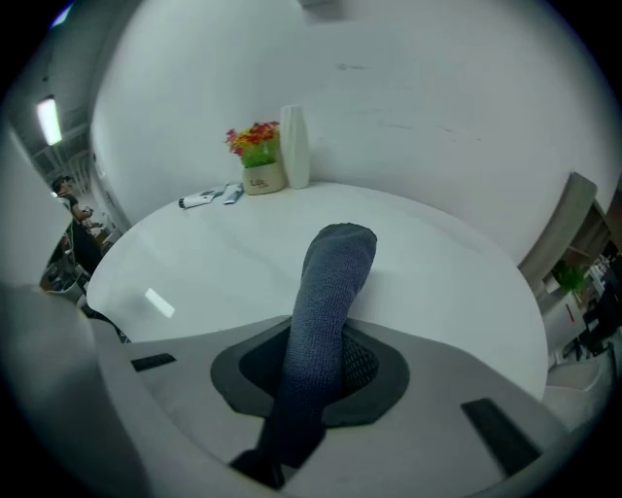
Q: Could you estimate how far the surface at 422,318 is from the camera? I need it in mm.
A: About 120 mm
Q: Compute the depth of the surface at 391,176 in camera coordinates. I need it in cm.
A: About 36.6 cm
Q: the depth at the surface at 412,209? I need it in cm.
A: About 28.0 cm
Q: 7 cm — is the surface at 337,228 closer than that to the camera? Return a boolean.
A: False
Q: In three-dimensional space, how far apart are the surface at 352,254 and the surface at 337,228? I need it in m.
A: About 0.035 m
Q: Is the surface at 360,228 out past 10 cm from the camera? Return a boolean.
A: True
